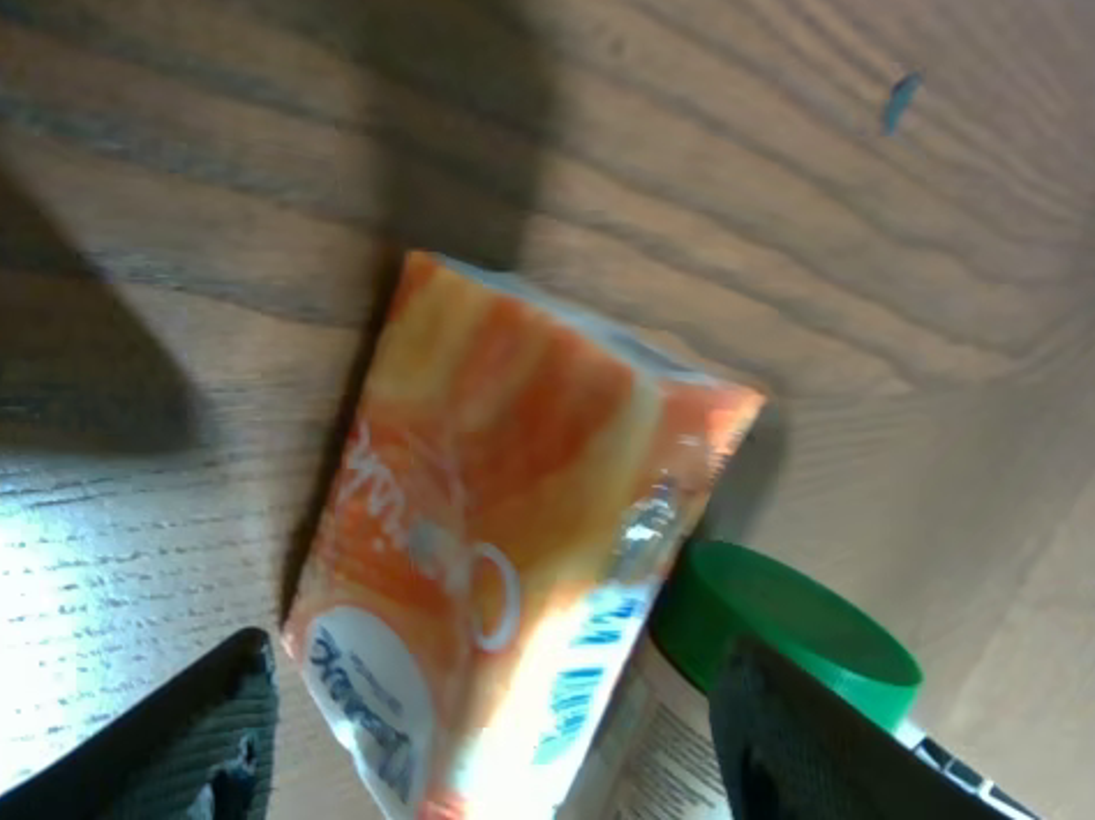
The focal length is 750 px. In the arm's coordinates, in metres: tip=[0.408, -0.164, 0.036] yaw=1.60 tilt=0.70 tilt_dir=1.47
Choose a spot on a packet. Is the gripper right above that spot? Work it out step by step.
Packet: pixel (541, 442)
Going straight down, the gripper lands at: (480, 670)
Offset right in the image ~ 0.011 m
Offset up in the image ~ 0.030 m
Image right, in the arm's axes = (cos(yaw), sin(yaw)) = (cos(1.60), sin(1.60)) = (-0.029, 1.000)
Image up, in the arm's axes = (-sin(yaw), cos(yaw)) = (-1.000, -0.029)
Move = offset right * image right + offset up * image up = 0.011 * (-0.029, 1.000) + 0.030 * (-1.000, -0.029) = (-0.030, 0.010) m
New position = tip + move = (0.408, -0.164) + (-0.030, 0.010) = (0.378, -0.154) m
Length of the move = sqrt((-0.030)**2 + 0.010**2) = 0.032 m
Lined up (within 0.02 m)? 0.032 >= 0.02, so no
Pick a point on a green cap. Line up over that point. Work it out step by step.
Green cap: pixel (731, 597)
Going straight down, the gripper lands at: (480, 670)
Offset right in the image ~ 0.093 m
Offset up in the image ~ -0.059 m, ignoring height (the point only appears above the landing spot because of the viewpoint)
Image right, in the arm's axes = (cos(yaw), sin(yaw)) = (cos(1.60), sin(1.60)) = (-0.029, 1.000)
Image up, in the arm's axes = (-sin(yaw), cos(yaw)) = (-1.000, -0.029)
Move = offset right * image right + offset up * image up = 0.093 * (-0.029, 1.000) + (-0.059) * (-1.000, -0.029) = (0.056, 0.095) m
New position = tip + move = (0.408, -0.164) + (0.056, 0.095) = (0.464, -0.069) m
Length of the move = sqrt(0.056**2 + 0.095**2) = 0.110 m
Lined up to begin with (within 0.02 m)? 0.110 >= 0.02, so no
